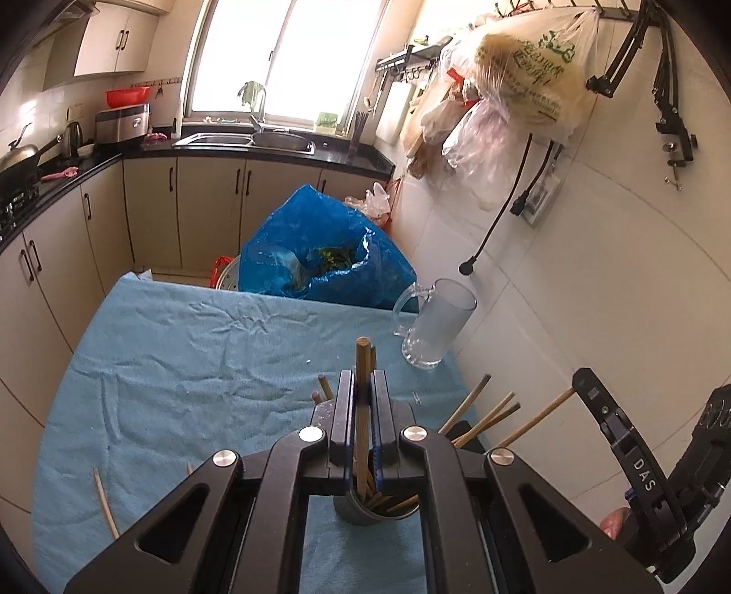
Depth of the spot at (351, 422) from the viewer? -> 85 mm
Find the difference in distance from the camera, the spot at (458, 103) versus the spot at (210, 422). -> 314 mm
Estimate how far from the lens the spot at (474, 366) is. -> 635 mm
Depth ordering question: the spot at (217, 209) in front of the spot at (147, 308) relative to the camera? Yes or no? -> No
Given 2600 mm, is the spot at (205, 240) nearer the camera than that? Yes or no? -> Yes
